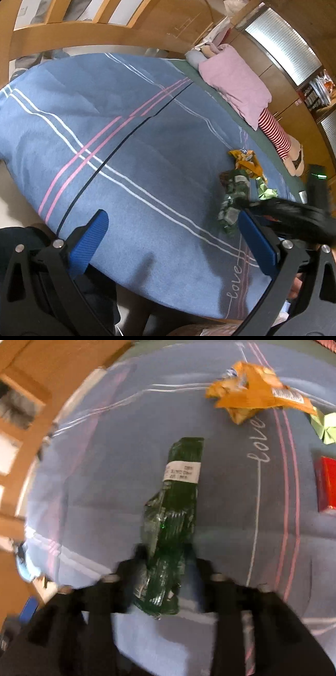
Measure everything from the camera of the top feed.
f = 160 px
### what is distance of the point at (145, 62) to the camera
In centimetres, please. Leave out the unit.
46

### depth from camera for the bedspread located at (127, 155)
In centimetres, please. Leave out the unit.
23

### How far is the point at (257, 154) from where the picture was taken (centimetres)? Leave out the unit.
61

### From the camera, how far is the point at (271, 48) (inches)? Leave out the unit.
35

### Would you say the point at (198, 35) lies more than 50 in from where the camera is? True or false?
false

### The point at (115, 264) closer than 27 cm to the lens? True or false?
true

